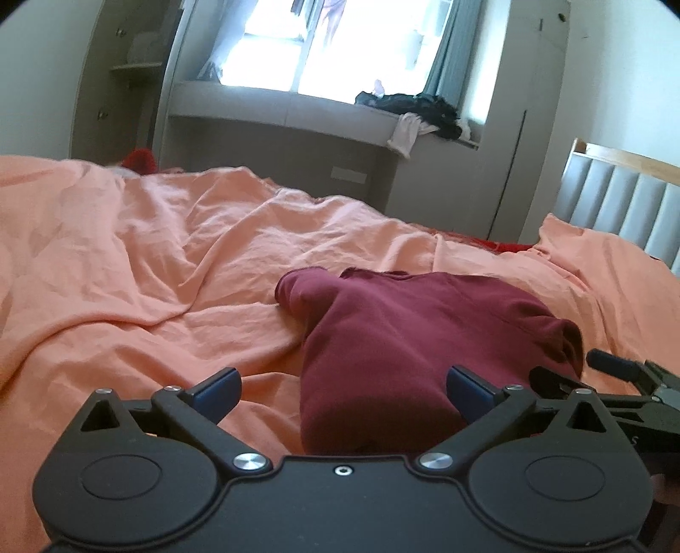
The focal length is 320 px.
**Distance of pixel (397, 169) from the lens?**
about 1.706 metres

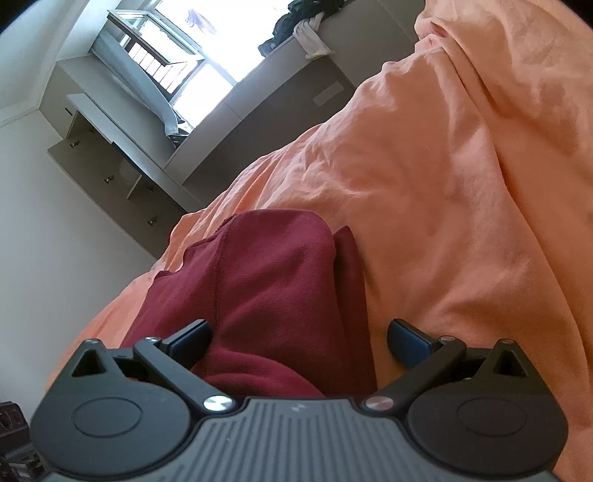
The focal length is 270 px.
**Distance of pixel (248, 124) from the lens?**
about 2.032 metres

